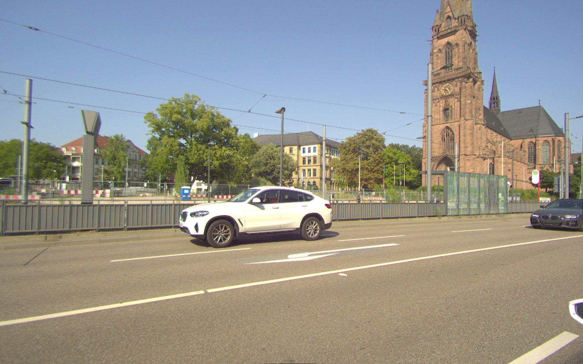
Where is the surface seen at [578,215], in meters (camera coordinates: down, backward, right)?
(1.31, -13.00, 12.38)

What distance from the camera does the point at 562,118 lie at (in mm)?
27870

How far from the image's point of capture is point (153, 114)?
58609 millimetres

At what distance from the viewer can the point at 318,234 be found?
365 inches

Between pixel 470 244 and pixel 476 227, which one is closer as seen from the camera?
pixel 470 244

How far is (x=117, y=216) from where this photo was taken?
9358 millimetres

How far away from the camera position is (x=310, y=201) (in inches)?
367

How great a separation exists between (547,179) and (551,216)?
7936cm

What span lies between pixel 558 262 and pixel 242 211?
7.29 m

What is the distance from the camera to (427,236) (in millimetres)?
9796

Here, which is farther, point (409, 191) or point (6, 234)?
point (409, 191)

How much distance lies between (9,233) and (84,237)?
1771mm

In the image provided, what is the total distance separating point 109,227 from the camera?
9.52m

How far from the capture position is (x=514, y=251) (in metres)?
7.27

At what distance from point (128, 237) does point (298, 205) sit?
517 centimetres

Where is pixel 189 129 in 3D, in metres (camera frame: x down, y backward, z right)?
(-10.76, -60.82, -21.12)

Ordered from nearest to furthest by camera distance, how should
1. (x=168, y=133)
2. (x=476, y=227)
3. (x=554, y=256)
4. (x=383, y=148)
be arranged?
(x=554, y=256) → (x=476, y=227) → (x=168, y=133) → (x=383, y=148)

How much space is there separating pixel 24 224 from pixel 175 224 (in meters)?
3.98

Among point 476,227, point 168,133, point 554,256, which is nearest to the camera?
point 554,256

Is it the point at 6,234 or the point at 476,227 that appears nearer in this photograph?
the point at 6,234

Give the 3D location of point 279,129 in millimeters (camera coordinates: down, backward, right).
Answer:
(-2192, -12471, -612)

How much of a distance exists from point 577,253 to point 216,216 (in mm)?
9051

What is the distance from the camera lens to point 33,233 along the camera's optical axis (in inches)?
326
